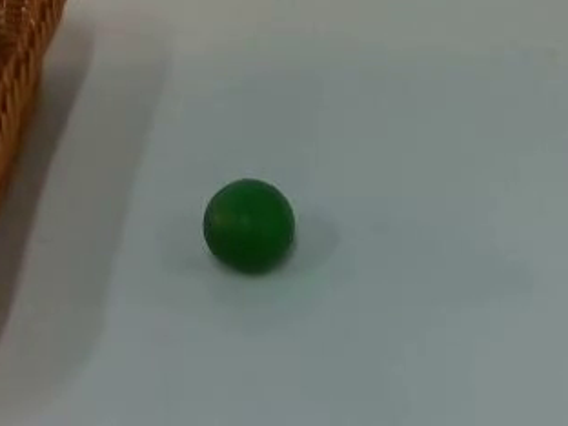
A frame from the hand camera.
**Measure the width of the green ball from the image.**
~4.3 cm

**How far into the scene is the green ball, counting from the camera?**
~52.6 cm

